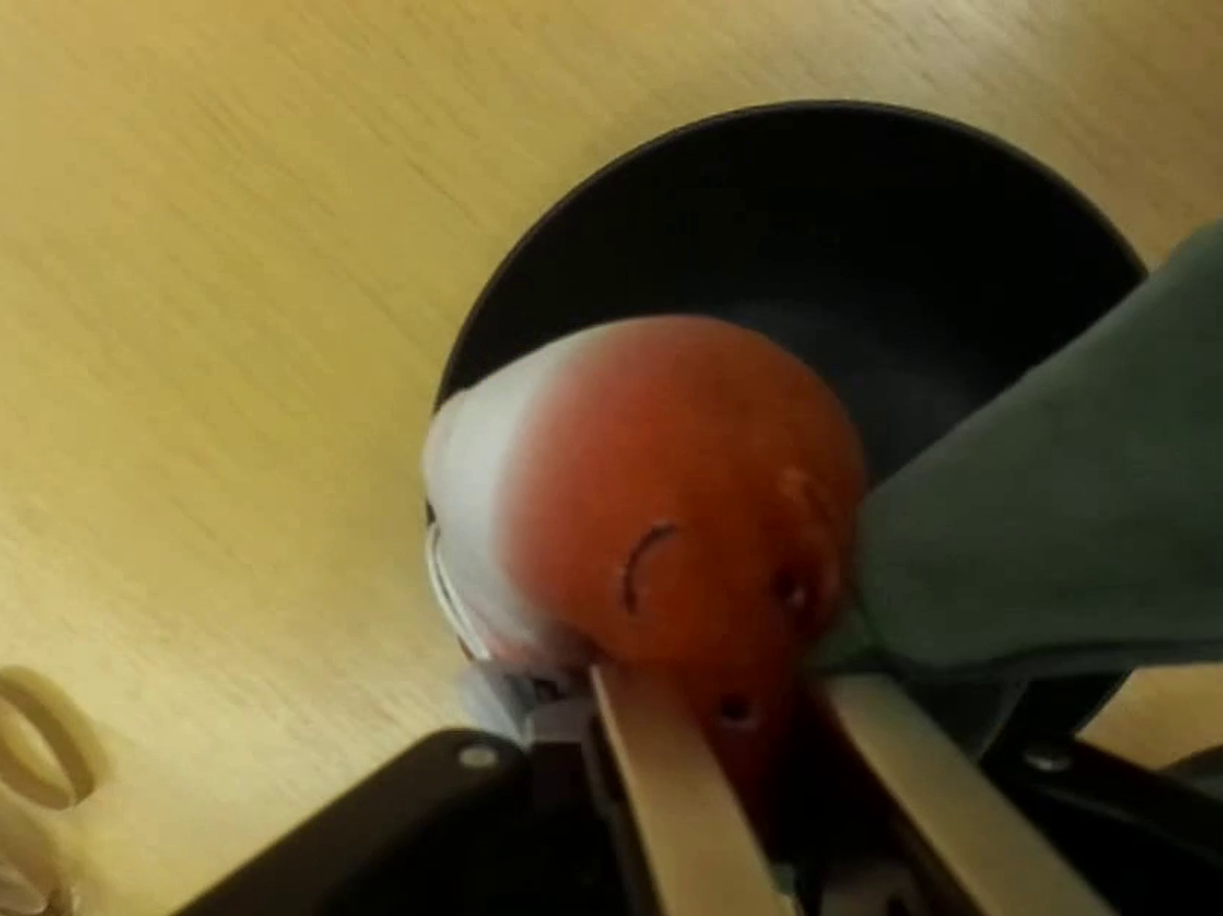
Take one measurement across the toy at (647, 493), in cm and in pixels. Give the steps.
Actual span ~ 5.0 cm
Opposite edges: (563, 671), (729, 323)
Apparent span = sqrt((729 - 563)**2 + (671 - 323)**2) = 386 px
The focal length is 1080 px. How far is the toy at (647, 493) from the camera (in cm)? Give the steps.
Depth = focal length * actual span / apparent span = 1080 * 5.0 / 386 = 14.0 cm
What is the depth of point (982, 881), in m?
0.093
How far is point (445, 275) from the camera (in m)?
0.317
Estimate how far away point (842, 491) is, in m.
0.134
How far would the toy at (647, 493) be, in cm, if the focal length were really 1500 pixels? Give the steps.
Depth = focal length * actual span / apparent span = 1500 * 5.0 / 386 = 19.4 cm
